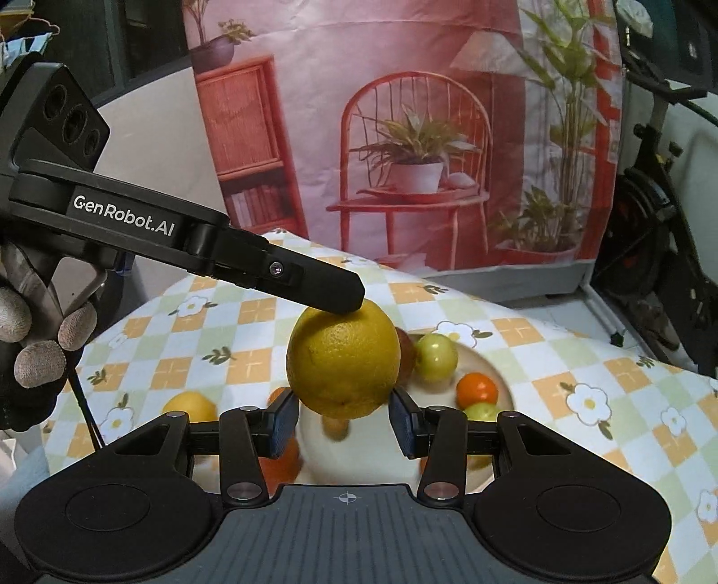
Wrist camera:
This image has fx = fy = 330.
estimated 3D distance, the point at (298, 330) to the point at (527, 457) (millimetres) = 93
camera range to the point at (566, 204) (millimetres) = 854
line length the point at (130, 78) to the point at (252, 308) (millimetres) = 1278
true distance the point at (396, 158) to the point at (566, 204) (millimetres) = 582
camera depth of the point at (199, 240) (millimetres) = 87
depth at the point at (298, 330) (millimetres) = 130
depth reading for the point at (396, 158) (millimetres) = 797
